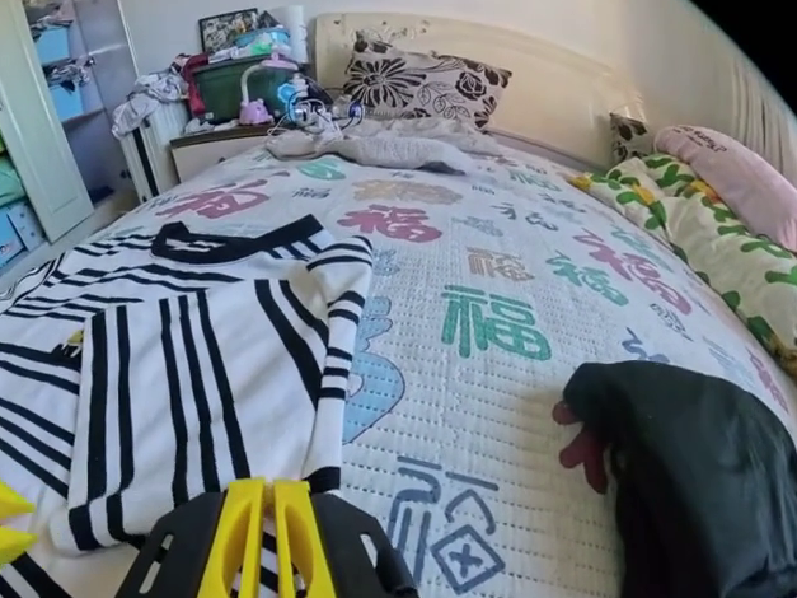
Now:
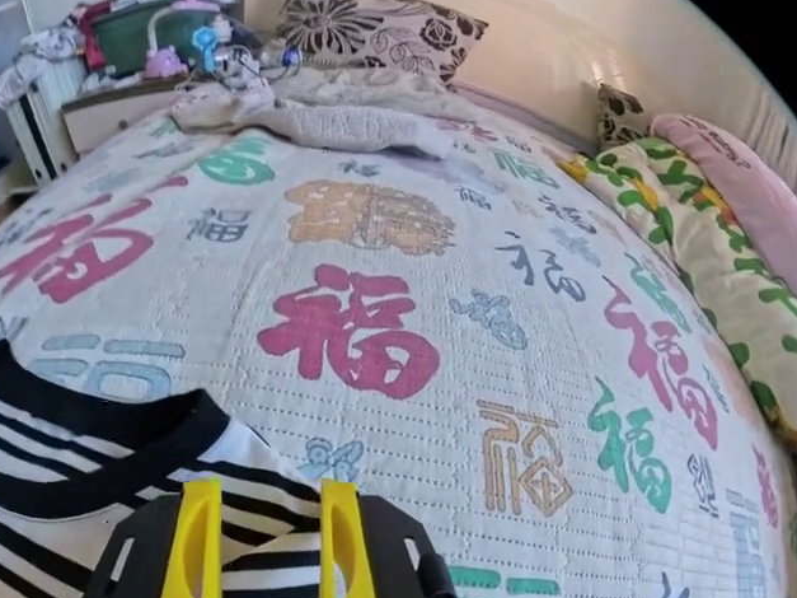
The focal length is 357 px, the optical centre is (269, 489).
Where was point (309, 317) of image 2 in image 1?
[366, 220]
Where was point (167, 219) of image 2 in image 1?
[278, 192]
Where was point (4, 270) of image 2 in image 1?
[163, 213]
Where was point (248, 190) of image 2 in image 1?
[329, 183]
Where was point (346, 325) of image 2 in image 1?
[387, 223]
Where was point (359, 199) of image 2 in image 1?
[400, 188]
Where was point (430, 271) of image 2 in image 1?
[441, 211]
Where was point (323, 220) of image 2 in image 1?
[376, 194]
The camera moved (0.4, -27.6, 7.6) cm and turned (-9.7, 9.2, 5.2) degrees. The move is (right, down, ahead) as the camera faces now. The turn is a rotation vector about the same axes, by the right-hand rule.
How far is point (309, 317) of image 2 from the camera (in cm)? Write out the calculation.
In image 1: (366, 220)
Lens distortion: too large to triangulate
Estimated depth ≈ 23.7 cm
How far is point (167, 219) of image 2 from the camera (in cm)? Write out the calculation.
In image 1: (278, 192)
Lens distortion: too large to triangulate
Estimated depth ≈ 29.3 cm
